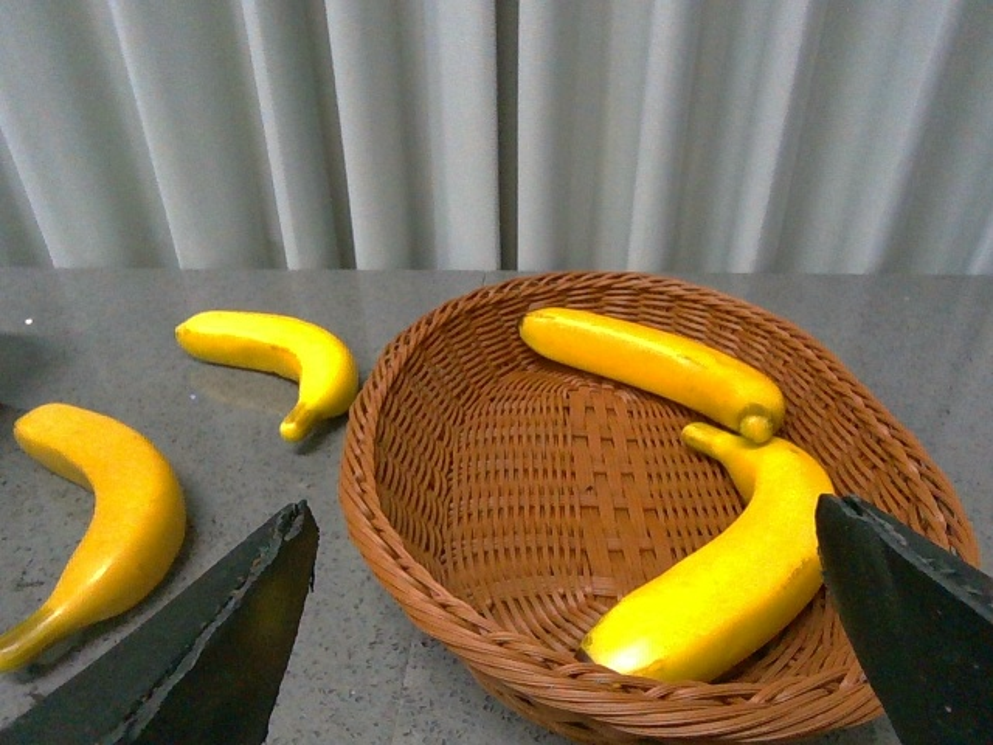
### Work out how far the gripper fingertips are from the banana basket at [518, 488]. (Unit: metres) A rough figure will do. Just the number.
0.23

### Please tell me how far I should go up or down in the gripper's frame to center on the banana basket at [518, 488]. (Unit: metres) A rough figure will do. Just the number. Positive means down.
0.15

